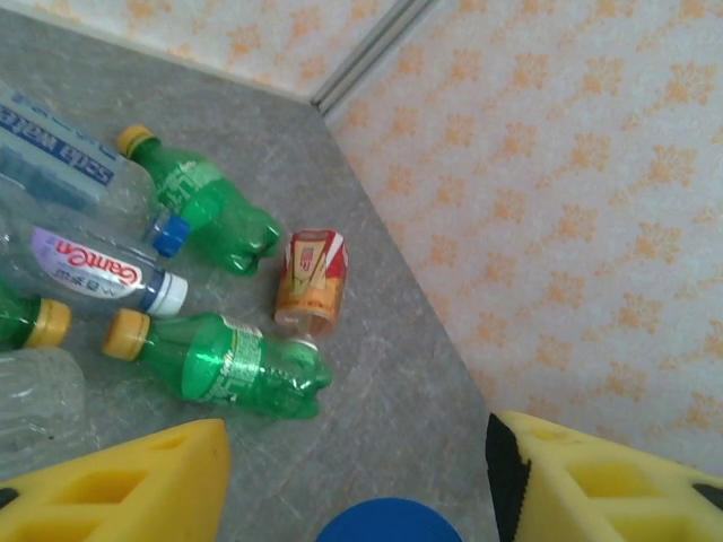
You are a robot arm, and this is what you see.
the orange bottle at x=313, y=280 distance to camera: 15.9 in
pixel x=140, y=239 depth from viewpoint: 12.5 in
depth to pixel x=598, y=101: 22.5 in
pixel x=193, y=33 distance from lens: 21.7 in
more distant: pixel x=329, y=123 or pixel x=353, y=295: pixel x=329, y=123
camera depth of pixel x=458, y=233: 27.3 in
